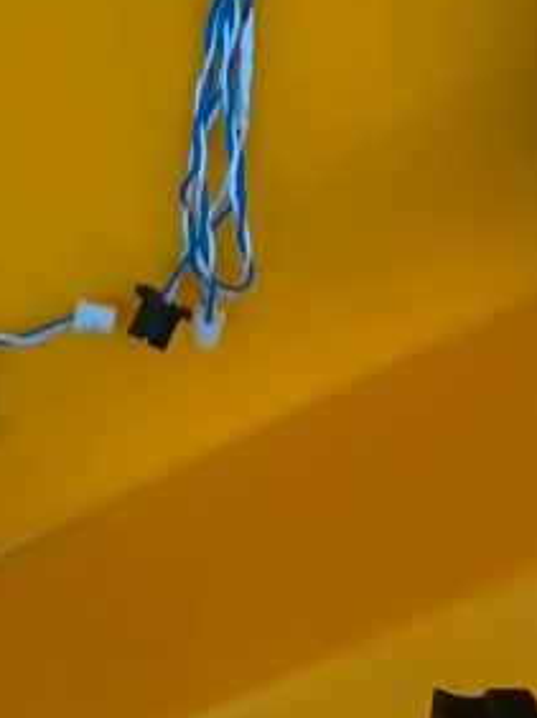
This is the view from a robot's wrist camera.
The camera is separated from the surface at (339, 668) by 0.175 meters.
The vector from the surface at (248, 528) to the surface at (367, 87) has a length of 0.091 meters.
Relative to the camera, the surface at (103, 166) sits at a depth of 0.191 meters.
The Euclidean distance from the surface at (248, 141) to the surface at (103, 166) measures 0.029 meters.
The Euclidean distance from the surface at (339, 668) to the surface at (372, 510) measures 0.032 meters.
The range from the camera to the surface at (367, 87) is 0.191 meters.
